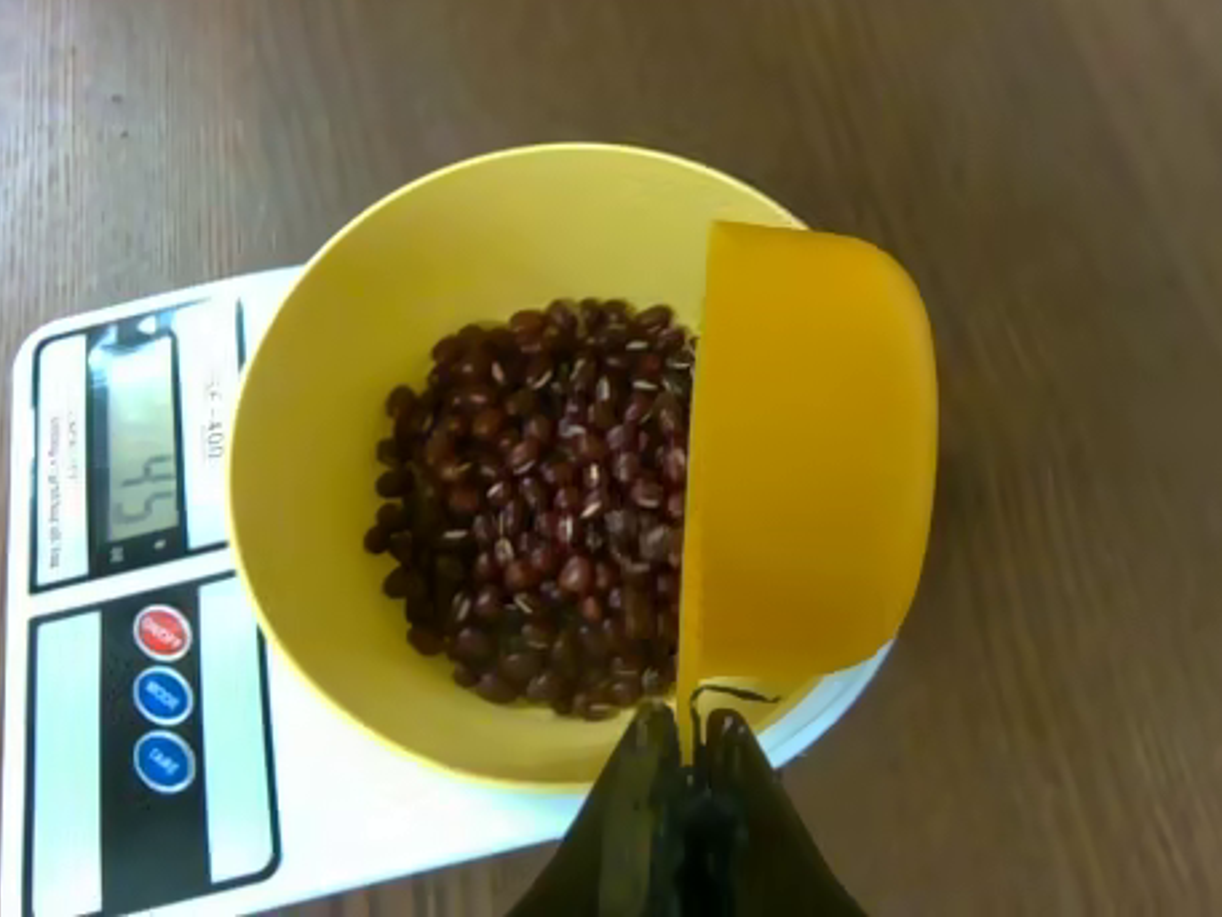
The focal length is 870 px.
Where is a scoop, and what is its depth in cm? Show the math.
Location: (816, 463)
Edge pixels: (692, 468), (935, 486)
Size in the image = √((935 - 692)² + (486 - 468)²) = 244 px
Physical size ≈ 3.1 cm
Depth = focal length × physical size / size in the image = 870 × 3.1 / 244 = 11.1 cm
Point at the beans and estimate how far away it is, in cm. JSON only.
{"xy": [530, 490], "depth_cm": 18.3}
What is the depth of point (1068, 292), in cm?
27.0
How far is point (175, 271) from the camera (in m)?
0.25
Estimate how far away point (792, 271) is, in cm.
11.1
